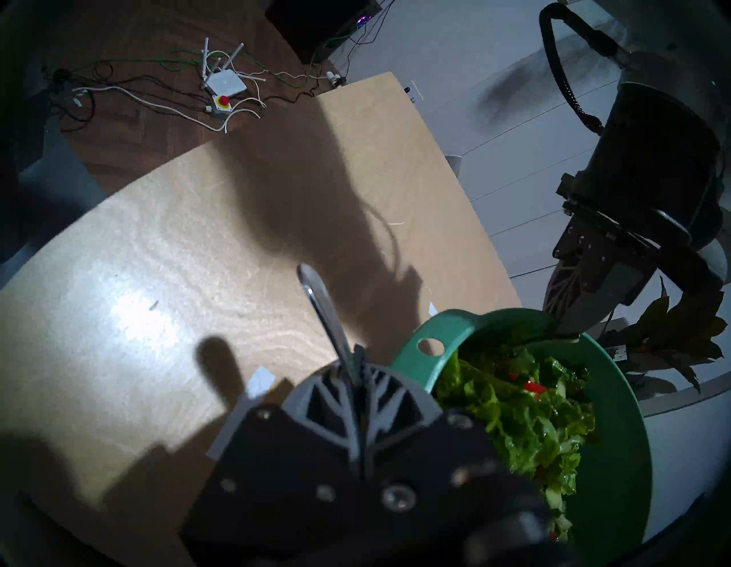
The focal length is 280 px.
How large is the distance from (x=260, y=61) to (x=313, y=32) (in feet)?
1.471

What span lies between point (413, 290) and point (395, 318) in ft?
0.156

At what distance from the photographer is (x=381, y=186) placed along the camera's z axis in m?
0.276

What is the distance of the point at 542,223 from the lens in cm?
220.8

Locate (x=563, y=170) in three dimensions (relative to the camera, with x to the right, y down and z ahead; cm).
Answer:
(156.6, -87.8, 193.9)

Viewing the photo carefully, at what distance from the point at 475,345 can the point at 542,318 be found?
0.152 feet

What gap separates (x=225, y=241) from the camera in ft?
0.442

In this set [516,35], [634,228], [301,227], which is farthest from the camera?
[516,35]

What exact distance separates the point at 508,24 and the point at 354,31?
101.9 centimetres

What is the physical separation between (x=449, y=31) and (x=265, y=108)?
4.644 feet

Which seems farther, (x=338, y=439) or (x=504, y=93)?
(x=504, y=93)

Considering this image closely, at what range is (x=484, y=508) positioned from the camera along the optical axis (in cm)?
4.8

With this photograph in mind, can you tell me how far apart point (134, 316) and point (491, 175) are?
2525 millimetres

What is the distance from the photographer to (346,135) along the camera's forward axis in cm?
25.5

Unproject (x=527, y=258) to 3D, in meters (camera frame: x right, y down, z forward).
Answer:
(1.319, -0.200, 2.122)

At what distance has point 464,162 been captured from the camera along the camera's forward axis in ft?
7.103

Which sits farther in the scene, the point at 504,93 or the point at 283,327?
the point at 504,93

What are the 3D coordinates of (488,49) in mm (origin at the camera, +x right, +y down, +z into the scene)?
(861, -1582, 1597)

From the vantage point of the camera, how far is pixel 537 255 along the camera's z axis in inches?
81.86

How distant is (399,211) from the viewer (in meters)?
0.291

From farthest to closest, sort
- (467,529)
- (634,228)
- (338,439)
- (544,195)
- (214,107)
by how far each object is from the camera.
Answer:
(544,195), (214,107), (634,228), (338,439), (467,529)

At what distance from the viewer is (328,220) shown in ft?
0.654

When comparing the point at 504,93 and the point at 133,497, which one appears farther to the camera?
the point at 504,93
